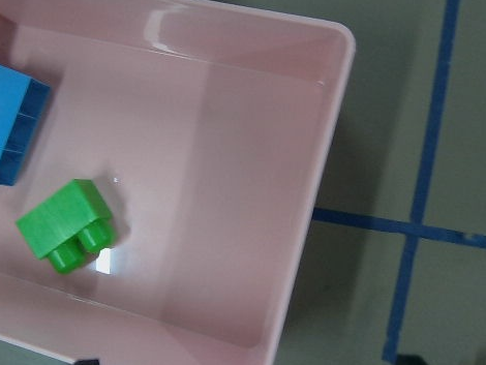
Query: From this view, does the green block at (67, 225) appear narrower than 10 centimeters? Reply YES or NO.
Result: YES
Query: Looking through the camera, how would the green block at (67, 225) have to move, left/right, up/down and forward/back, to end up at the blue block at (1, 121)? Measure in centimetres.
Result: left: 5.6 centimeters, up: 8.2 centimeters, forward: 1.0 centimeters
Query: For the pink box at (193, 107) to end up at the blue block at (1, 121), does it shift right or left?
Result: left
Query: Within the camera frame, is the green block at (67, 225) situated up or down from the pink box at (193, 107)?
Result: down
